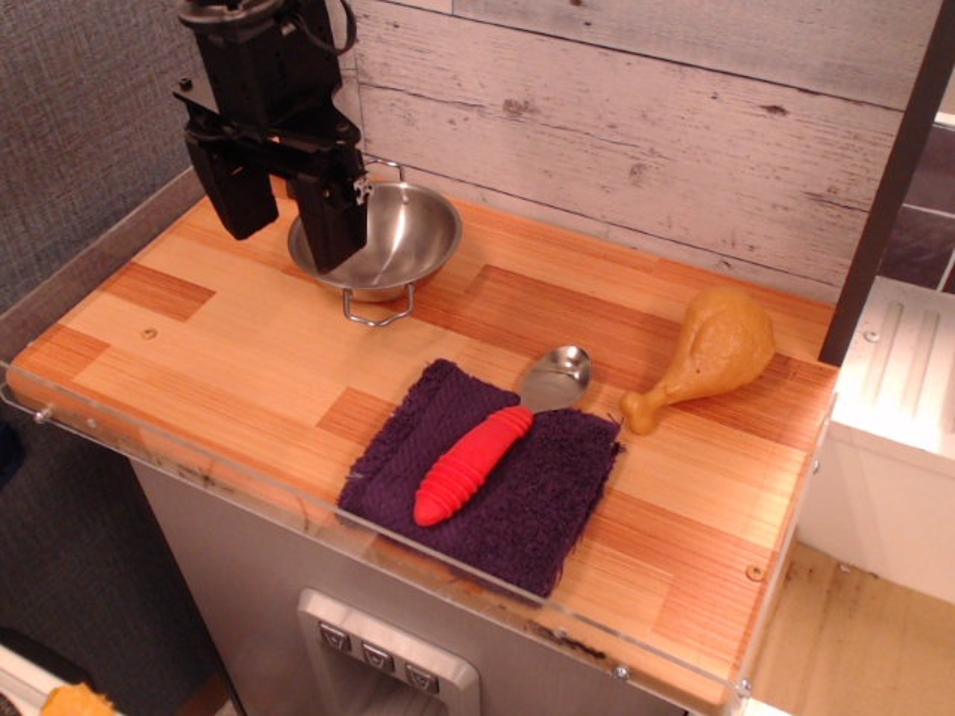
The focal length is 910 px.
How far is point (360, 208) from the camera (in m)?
0.383
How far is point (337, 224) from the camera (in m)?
0.383
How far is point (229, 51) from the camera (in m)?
0.338
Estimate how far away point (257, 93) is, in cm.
34.6
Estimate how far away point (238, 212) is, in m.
0.411
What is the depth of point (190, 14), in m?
0.328
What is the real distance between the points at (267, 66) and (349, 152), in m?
0.044
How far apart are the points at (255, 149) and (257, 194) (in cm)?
4.1
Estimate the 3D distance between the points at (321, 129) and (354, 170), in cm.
2.0
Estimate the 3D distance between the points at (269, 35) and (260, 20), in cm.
1.2
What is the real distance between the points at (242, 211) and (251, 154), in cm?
3.8
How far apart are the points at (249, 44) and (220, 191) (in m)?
0.083
